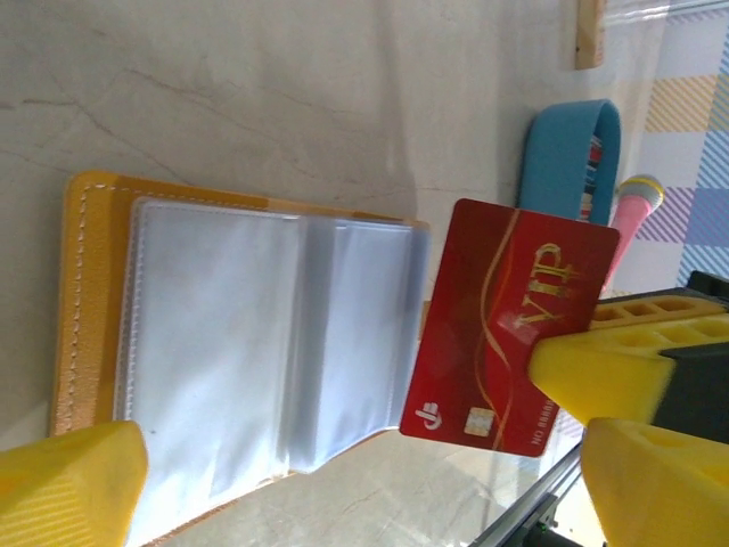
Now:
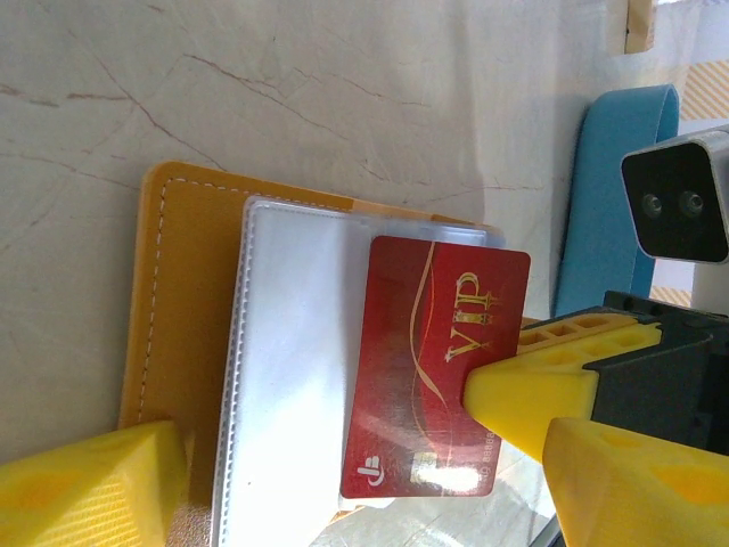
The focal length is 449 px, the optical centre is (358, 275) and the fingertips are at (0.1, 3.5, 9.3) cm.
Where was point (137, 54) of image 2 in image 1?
[82, 68]
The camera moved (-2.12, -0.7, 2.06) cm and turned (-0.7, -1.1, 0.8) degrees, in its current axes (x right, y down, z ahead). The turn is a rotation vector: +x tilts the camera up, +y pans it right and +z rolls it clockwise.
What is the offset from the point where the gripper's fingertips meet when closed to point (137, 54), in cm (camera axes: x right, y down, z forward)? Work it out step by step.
In image 1: (82, 68)
Lens distortion: small
Without the rotation = (82, 68) rotated by (0.7, 1.1, -0.8) degrees = (89, 68)
Disparity in x = 89 − 137 = -48 px
Pixels from centre = 89 − 358 = -269 px
Depth = (focal length × move right − pixels from centre × move ahead) / disparity = (449 × (-2.12) − (-269) × 2.06) / (-48) = (-951.88 − (-554.14)) / (-48) = -397.74 / (-48) = 8.3 cm
Right of the camera = (x − centre x) × depth / focal length = (137 − 358) × 8.3 / 449 = -4.1 cm
Down from the camera = (y − centre y) × depth / focal length = (54 − 275) × 8.3 / 449 = -4.1 cm
Offset = (right, down, depth) − fingertips = (-4.1, -4.1, 8.3) − (0.1, 3.5, 9.3) = (-4.2, -7.6, -1.0) cm
Between the fingers? no
